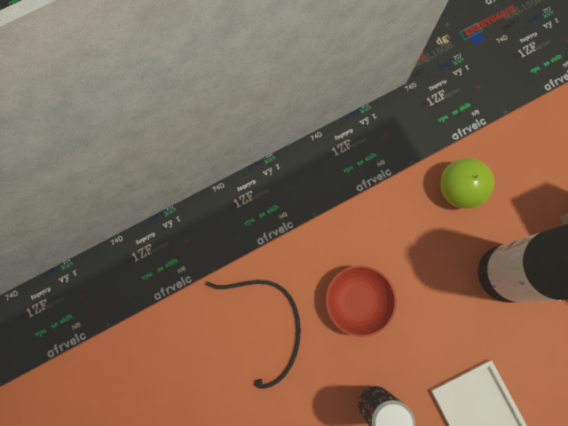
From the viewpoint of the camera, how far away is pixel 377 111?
5.473 ft

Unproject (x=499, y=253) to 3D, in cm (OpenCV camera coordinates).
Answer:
(30.5, 5.7, 72.6)

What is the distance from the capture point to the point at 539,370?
76.2 centimetres

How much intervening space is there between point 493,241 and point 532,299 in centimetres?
14.0

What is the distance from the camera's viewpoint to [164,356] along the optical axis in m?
0.771

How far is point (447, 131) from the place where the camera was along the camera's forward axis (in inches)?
65.06

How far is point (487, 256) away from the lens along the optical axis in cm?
76.7

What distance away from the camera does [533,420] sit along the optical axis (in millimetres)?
748

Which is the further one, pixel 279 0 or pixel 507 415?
pixel 279 0

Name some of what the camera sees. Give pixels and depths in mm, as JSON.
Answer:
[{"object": "bowl", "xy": [361, 301], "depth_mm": 779}]

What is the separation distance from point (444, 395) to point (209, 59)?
0.686 metres

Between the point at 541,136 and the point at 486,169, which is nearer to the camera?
the point at 486,169

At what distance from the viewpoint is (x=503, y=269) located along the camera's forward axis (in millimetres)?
694

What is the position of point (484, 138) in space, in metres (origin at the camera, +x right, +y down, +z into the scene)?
(0.325, -0.122, 0.831)

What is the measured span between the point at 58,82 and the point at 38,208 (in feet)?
1.506

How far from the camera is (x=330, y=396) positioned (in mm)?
757

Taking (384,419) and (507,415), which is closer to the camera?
(384,419)

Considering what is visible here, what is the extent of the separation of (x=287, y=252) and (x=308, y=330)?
12.3 cm
